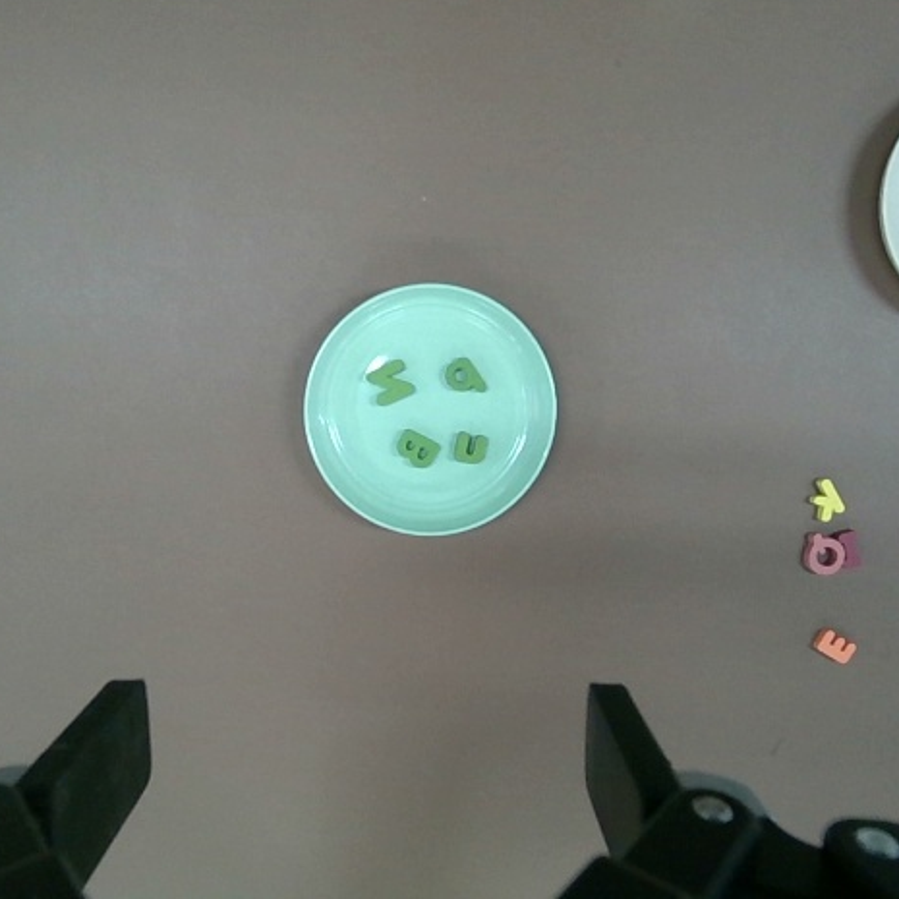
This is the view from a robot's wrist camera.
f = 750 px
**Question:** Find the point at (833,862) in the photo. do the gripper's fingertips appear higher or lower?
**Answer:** higher

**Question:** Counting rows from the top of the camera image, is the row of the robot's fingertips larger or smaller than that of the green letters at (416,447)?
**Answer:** larger

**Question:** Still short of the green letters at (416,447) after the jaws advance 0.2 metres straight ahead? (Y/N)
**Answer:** Y

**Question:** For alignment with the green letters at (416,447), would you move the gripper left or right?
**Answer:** right

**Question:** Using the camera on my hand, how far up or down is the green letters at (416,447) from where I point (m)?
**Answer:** up 0.019

